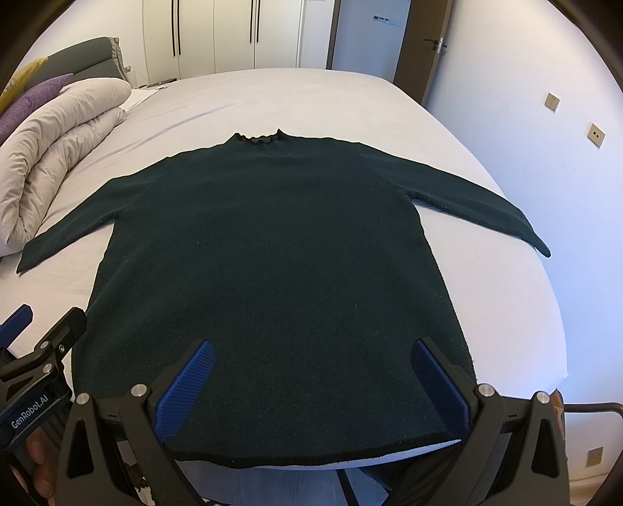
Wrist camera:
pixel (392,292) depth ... 0.198 metres
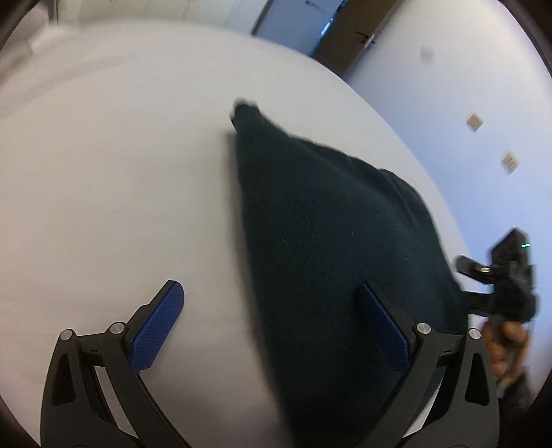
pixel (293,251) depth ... 0.117 metres
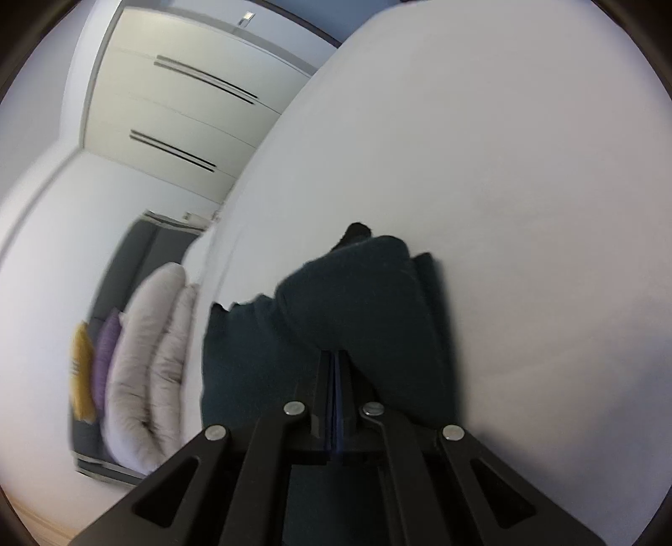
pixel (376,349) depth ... 0.127 metres
